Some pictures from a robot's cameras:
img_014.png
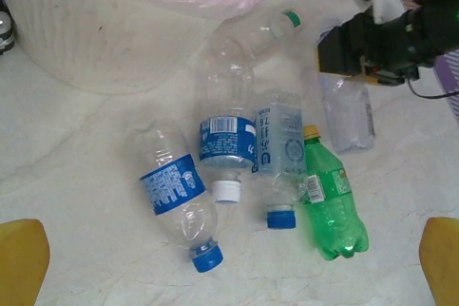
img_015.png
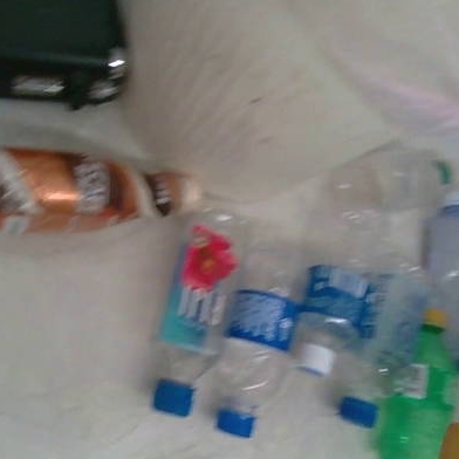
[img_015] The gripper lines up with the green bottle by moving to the right.
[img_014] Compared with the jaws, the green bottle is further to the right in the image.
